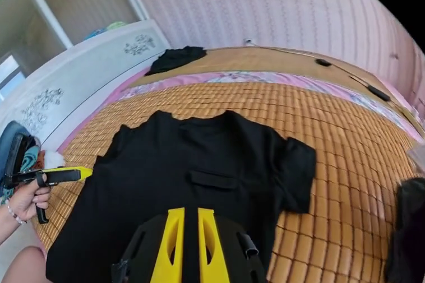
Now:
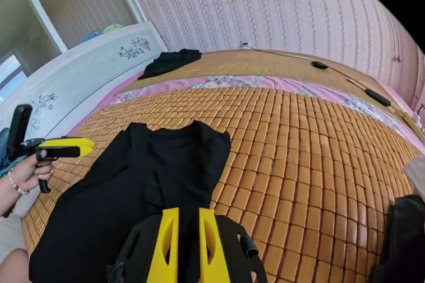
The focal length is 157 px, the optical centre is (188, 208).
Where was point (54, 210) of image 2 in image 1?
[75, 202]
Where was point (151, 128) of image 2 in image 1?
[177, 117]
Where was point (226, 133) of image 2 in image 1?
[257, 122]
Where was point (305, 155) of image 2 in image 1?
[328, 143]
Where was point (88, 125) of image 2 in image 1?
[100, 118]
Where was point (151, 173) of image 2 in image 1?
[190, 157]
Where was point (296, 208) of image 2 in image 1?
[330, 186]
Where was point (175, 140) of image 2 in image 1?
[207, 129]
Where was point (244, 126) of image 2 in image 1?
[272, 117]
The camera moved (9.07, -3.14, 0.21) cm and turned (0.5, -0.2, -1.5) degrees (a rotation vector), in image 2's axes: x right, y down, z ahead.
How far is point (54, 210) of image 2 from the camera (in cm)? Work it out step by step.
Same point in image 1: (75, 202)
Lens distortion: too large to triangulate
Depth: about 37.8 cm
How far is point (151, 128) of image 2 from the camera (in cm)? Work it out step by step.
Same point in image 1: (177, 117)
Lens distortion: too large to triangulate
Depth: about 45.1 cm
